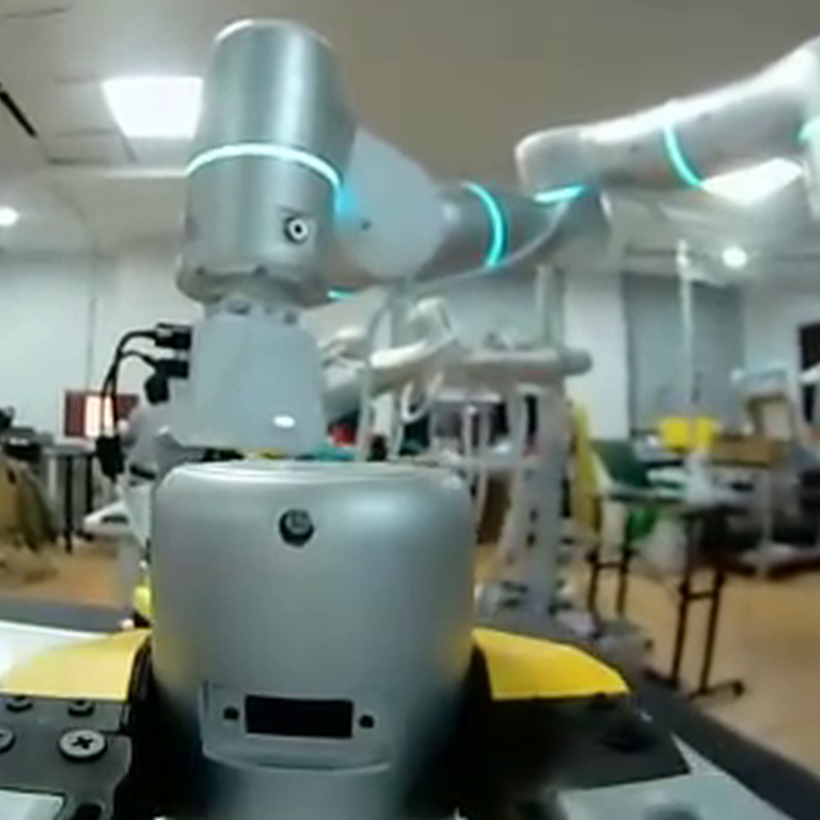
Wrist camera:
How broad is the silver cylinder at (x=278, y=123)? Say it as you would aloud. Answer: Nine centimetres
From where this photo was taken, how far away is the silver cylinder at (x=278, y=123)? Say it as you would aloud. Answer: Thirty-six centimetres
